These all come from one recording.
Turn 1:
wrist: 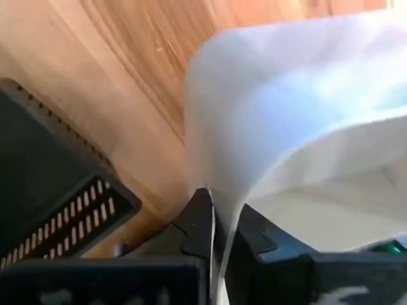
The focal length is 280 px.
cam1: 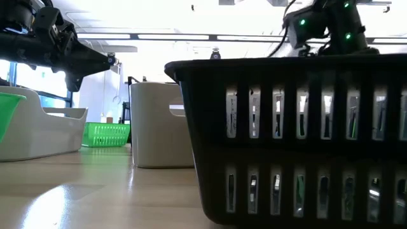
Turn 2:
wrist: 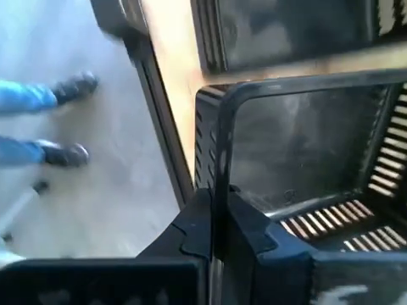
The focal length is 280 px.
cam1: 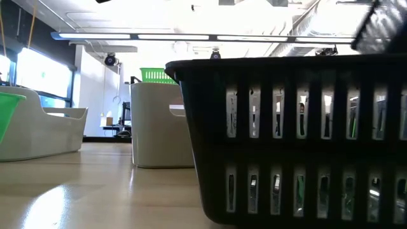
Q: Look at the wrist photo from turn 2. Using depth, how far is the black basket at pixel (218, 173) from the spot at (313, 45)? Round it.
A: Roughly 22 cm.
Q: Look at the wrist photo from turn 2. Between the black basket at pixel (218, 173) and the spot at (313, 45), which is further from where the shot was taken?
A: The spot at (313, 45) is the more distant one.
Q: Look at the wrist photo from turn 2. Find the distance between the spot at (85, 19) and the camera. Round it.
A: About 108 cm.
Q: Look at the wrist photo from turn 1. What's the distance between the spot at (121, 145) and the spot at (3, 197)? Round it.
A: The distance is about 9 cm.
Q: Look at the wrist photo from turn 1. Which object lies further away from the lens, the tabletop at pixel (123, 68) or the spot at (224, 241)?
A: The tabletop at pixel (123, 68) is further away.
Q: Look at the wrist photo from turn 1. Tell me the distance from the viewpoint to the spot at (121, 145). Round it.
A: 21 cm.
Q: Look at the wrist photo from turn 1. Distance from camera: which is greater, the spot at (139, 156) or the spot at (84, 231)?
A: The spot at (139, 156).
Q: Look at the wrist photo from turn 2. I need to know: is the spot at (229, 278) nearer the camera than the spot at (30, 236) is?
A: Yep
